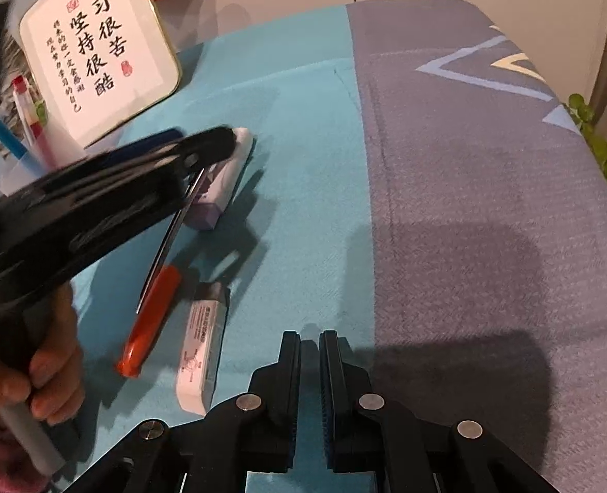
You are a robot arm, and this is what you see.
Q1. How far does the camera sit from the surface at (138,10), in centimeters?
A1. approx. 24.1 cm

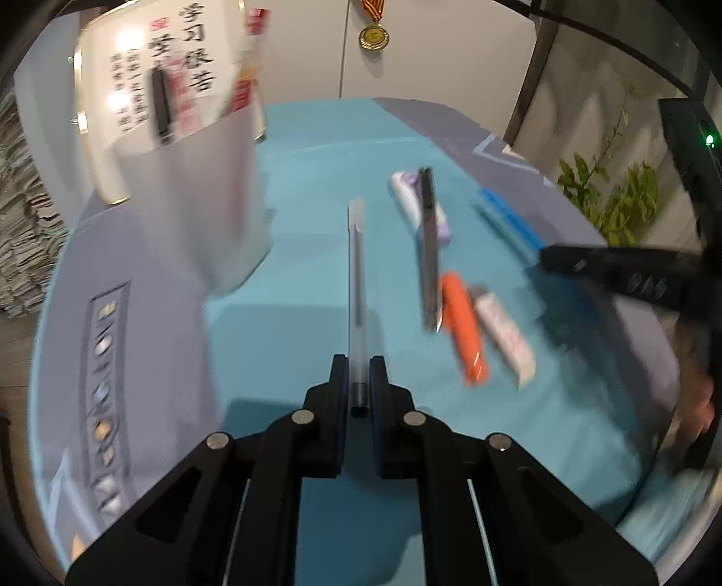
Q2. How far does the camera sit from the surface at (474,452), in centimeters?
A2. approx. 6.6 cm

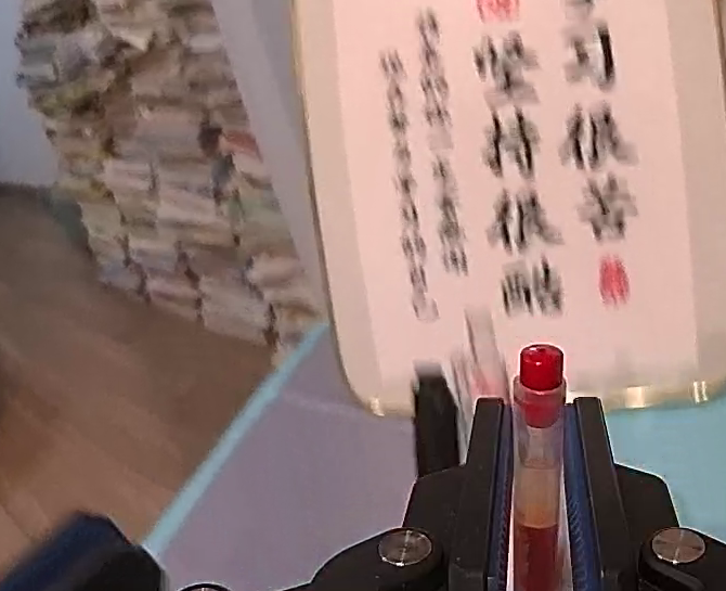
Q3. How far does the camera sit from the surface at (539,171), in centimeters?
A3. approx. 26.9 cm

